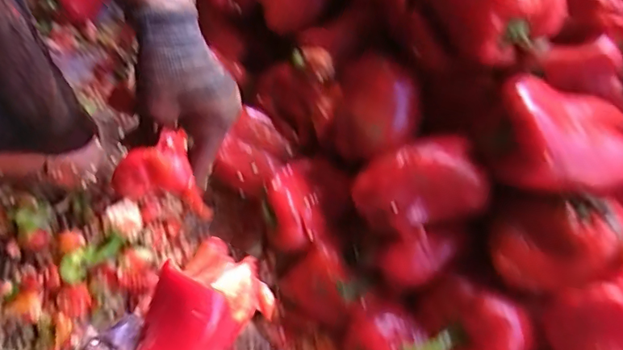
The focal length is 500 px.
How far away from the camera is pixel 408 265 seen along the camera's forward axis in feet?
1.481

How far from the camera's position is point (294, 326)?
1.737ft

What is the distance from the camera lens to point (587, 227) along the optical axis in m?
0.382

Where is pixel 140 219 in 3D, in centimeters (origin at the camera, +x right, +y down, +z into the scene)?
(-18.6, 4.9, 54.9)

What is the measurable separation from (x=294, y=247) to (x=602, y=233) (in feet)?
0.866

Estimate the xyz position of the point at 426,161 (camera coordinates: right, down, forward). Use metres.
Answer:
(0.095, -0.011, 0.415)

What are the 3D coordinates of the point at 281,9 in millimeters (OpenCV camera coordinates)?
(-34, -184, 556)

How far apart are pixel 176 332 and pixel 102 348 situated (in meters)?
0.040

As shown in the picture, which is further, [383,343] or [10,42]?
[383,343]

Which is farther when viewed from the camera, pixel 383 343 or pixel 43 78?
pixel 383 343

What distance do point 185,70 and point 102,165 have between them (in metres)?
0.220

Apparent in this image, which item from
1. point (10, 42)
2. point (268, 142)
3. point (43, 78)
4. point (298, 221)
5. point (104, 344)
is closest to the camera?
point (104, 344)

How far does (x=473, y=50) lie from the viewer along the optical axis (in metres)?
0.447

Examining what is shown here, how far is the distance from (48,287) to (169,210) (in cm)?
14.4

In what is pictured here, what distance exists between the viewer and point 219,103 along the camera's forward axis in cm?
38.0

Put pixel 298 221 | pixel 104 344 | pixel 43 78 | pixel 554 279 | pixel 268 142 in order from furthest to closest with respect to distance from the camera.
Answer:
pixel 268 142 > pixel 298 221 > pixel 554 279 > pixel 43 78 > pixel 104 344

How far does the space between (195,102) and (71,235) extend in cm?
27.1

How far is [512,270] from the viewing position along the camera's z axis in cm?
40.8

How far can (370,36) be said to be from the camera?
1.703 feet

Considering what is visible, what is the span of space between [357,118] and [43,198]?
1.200 ft

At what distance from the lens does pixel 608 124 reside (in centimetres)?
41.1

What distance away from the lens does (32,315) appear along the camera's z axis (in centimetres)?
51.9

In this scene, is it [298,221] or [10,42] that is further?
[298,221]
